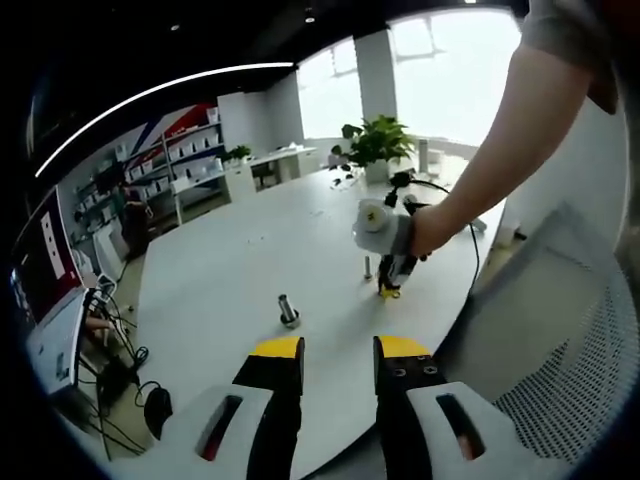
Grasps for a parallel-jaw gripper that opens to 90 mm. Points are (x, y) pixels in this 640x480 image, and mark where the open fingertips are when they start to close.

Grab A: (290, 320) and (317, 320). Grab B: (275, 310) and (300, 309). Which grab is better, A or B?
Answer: B

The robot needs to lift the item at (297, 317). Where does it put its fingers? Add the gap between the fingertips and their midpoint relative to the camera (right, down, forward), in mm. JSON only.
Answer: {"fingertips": [[273, 312], [302, 308]], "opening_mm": 52, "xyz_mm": [-83, 115, 346]}

